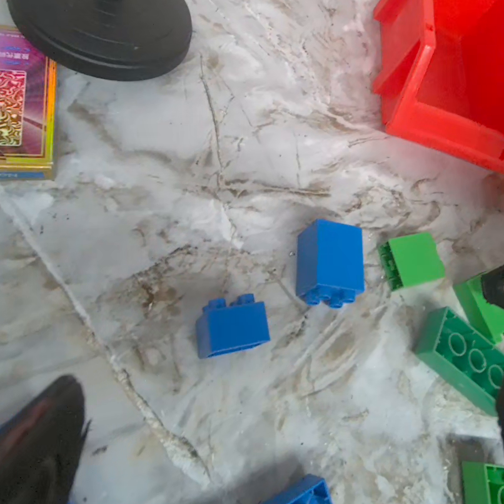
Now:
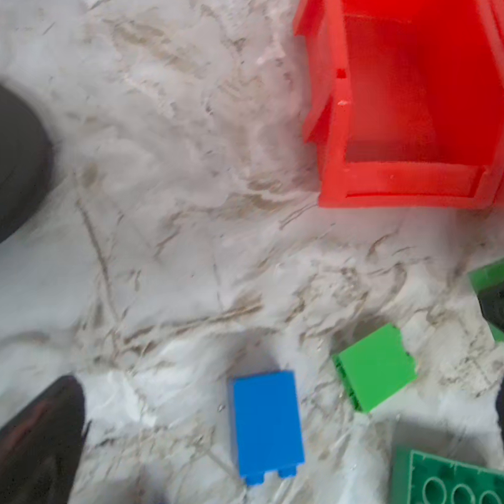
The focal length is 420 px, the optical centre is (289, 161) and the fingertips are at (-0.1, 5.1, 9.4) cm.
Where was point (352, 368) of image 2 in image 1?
[398, 252]
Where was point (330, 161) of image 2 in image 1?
[405, 94]
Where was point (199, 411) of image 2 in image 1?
[275, 250]
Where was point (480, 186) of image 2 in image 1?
out of view
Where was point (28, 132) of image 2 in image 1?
[182, 11]
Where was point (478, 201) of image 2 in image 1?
out of view
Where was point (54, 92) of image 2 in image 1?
out of view
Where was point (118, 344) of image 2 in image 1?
[220, 183]
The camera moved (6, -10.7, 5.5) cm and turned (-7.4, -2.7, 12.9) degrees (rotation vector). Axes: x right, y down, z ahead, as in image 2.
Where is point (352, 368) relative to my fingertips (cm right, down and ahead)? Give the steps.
Match in image 1: (398, 252)
Lens distortion: small
Without the rotation = (398, 252) rotated by (7.4, 2.7, -12.9) degrees = (429, 169)
Shift in y = 169 − 368 = -199 px
Pixels from centre = 169 − 161 = 8 px
Depth = (focal length × move down − pixels from centre × move ahead) ÷ shift = (420 × (-10.7) − 8 × 5.5) ÷ (-199) = (-4494 − 44) ÷ (-199) = -4538 ÷ (-199) = 22.8 cm
Right of the camera ≈ 3.4 cm
Down from the camera ≈ 10.5 cm
Offset = (right, down, depth) − fingertips = (3.4, 10.5, 22.8) − (-0.1, 5.1, 9.4) = (3.5, 5.4, 13.4) cm
Between the fingers? no
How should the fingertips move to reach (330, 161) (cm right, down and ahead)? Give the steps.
Match in image 1: (405, 94)
Lens distortion: small
Without the rotation = (405, 94) rotated by (7.4, 2.7, -12.9) degrees = (406, 8)
Shift in y = 8 − 161 = -153 px
Pixels from centre = 8 − 161 = -153 px
Depth = (focal length × move down − pixels from centre × move ahead) ÷ shift = (420 × (-10.7) − (-153) × 5.5) ÷ (-153) = (-4494 − (-841.5)) ÷ (-153) = -3652.5 ÷ (-153) = 23.9 cm
Right of the camera = (x − centre x) × depth ÷ focal length = (330 − 289) × 23.9 ÷ 420 = 2.3 cm
Down from the camera = (y − centre y) × depth ÷ focal length = (161 − 161) × 23.9 ÷ 420 = 0.0 cm
Offset = (right, down, depth) − fingertips = (2.3, 0.0, 23.9) − (-0.1, 5.1, 9.4) = (2.4, -5.1, 14.5) cm
Between the fingers? no
